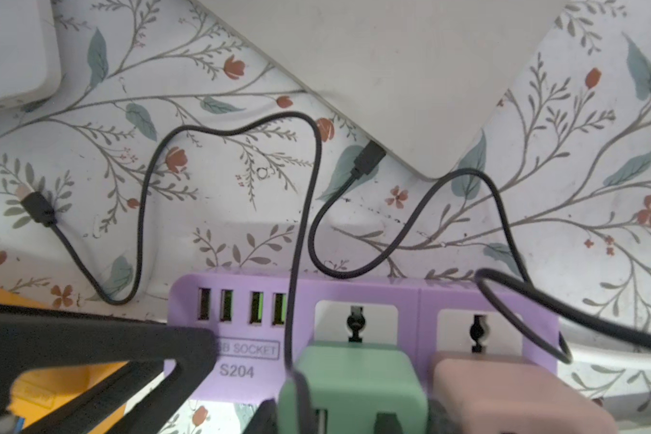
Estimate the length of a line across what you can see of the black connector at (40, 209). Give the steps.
Real size ≈ 1.9 cm
Endpoints: (28, 194), (52, 225)
Size in pixels = √((52 - 28)² + (225 - 194)²) = 39 px
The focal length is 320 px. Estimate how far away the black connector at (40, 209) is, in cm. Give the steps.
Depth = focal length × real size / size in pixels = 320 × 1.9 / 39 = 15.6 cm
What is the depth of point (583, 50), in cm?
16.3
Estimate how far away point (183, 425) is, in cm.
16.2
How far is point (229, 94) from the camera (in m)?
0.168
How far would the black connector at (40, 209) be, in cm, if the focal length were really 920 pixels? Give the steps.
Depth = focal length × real size / size in pixels = 920 × 1.9 / 39 = 44.8 cm
